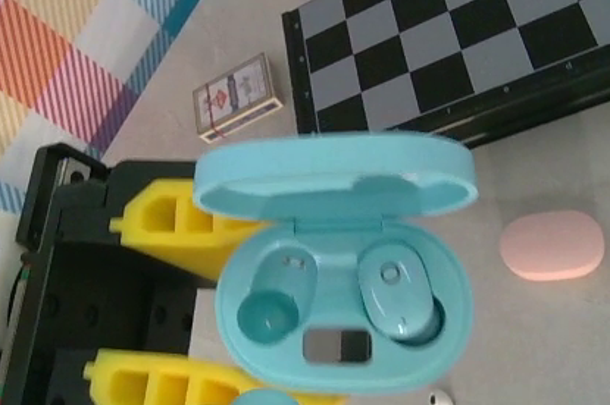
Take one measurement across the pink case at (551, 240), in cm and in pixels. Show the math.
Physical span ~ 4.4 cm
Edges: (549, 211), (554, 280)
Span in pixels = sqrt((554 - 549)**2 + (280 - 211)**2) = 69 px
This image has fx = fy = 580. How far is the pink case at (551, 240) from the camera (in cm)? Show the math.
Depth = focal length * physical span / span in pixels = 580 * 4.4 / 69 = 37.0 cm
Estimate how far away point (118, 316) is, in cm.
18.5
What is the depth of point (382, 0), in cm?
47.8
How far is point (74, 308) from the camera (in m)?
0.17
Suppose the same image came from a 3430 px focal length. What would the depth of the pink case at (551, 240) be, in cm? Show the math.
Depth = focal length * physical span / span in pixels = 3430 * 4.4 / 69 = 218.7 cm
